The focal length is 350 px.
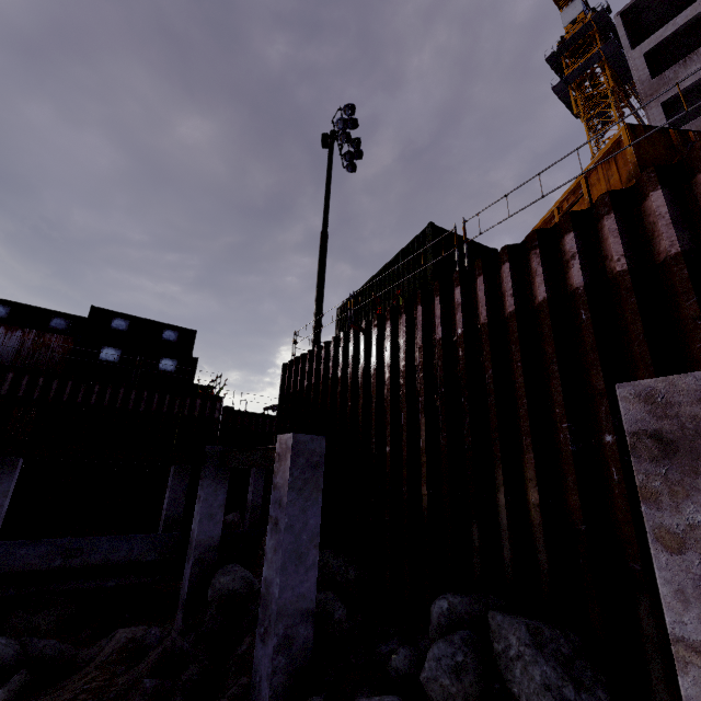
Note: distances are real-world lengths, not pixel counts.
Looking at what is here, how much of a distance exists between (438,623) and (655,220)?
18.6 feet

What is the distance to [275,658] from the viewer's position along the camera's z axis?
462 cm

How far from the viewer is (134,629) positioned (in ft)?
27.1

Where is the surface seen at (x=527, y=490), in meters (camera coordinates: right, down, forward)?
(2.45, 1.93, 4.85)

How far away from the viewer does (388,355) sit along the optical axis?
26.0 feet

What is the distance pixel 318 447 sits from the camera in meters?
5.74

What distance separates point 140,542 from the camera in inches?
382

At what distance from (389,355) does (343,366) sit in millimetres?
1948

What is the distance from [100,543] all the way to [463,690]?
966cm

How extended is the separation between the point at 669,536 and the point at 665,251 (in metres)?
3.76

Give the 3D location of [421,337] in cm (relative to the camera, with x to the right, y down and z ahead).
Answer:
(144, -26, 716)

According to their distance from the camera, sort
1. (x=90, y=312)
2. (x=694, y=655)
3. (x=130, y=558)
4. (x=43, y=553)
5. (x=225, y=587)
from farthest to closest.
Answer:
(x=90, y=312) → (x=130, y=558) → (x=43, y=553) → (x=225, y=587) → (x=694, y=655)

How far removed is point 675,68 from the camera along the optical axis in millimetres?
18688

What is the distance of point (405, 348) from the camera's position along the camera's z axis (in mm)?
7496

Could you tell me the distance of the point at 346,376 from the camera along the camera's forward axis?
938cm

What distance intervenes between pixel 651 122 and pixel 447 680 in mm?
27138

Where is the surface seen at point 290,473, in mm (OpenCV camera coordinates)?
(-914, 1887, 5367)

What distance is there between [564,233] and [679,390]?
405cm

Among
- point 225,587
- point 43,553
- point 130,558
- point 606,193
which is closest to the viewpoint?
point 606,193

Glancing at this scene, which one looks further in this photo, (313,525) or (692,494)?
(313,525)

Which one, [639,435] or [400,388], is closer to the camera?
[639,435]

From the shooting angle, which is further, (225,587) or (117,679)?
(225,587)

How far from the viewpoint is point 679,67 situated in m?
18.5
